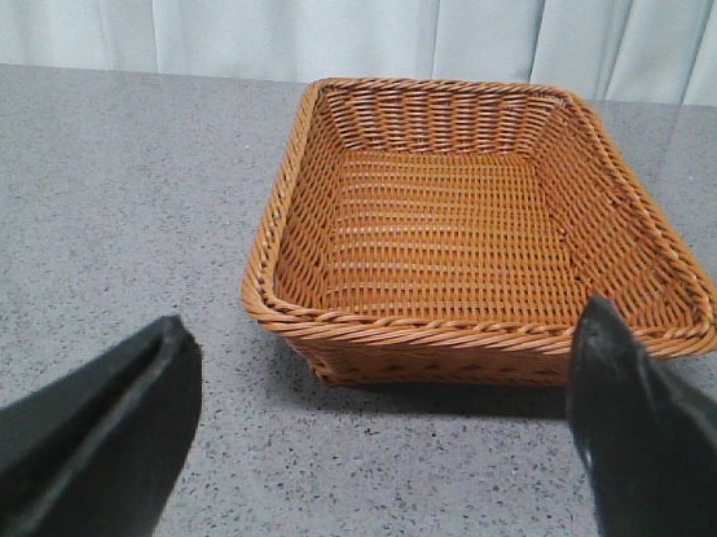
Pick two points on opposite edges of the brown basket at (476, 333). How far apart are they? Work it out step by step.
Real span: about 24.3 cm
Edges: (258, 230), (676, 233)
Span in pixels = sqrt((676 - 258)^2 + (233 - 230)^2) = 418 px
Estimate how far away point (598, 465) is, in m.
0.10
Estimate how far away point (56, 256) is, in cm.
43.0
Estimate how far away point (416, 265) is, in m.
0.43
